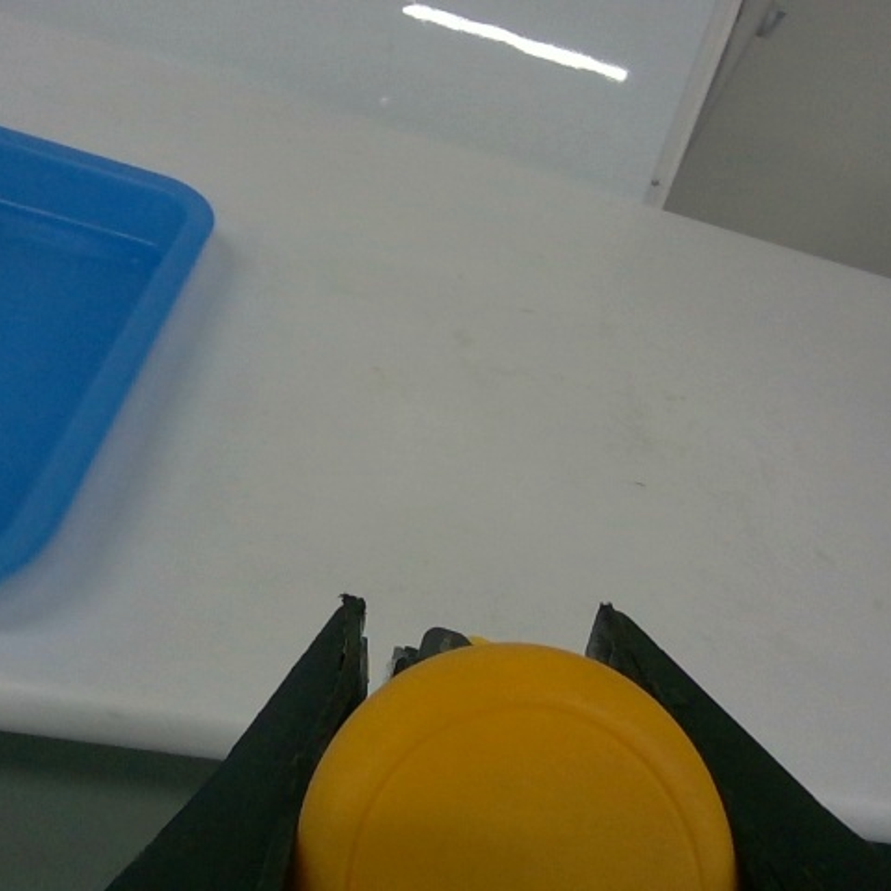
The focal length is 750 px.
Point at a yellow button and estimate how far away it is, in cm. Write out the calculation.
Position in the image: (505, 765)
Edges: (318, 767), (704, 767)
Size in pixels = 704 - 318 = 386 px
Actual size: about 3.5 cm
Depth = focal length * actual size / size in pixels = 750 * 3.5 / 386 = 6.8 cm
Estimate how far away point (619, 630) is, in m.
0.092
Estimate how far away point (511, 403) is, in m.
0.392
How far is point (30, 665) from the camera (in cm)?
23.3
